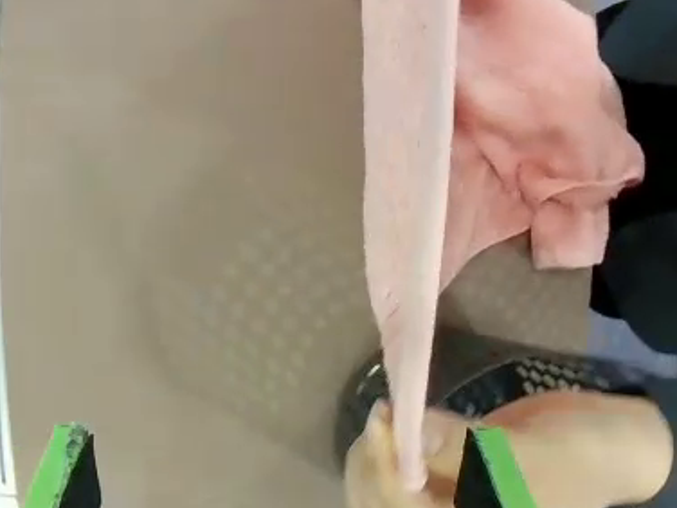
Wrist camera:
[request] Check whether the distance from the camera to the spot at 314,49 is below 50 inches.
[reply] yep
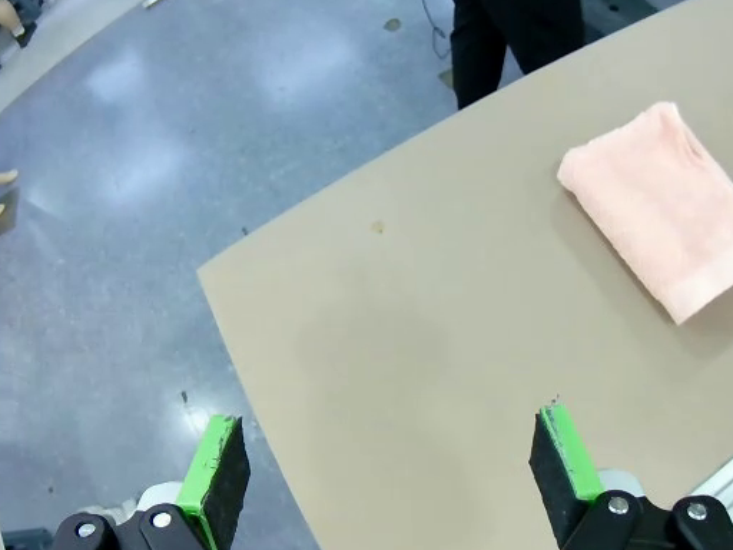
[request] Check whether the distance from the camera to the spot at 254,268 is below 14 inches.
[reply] nope
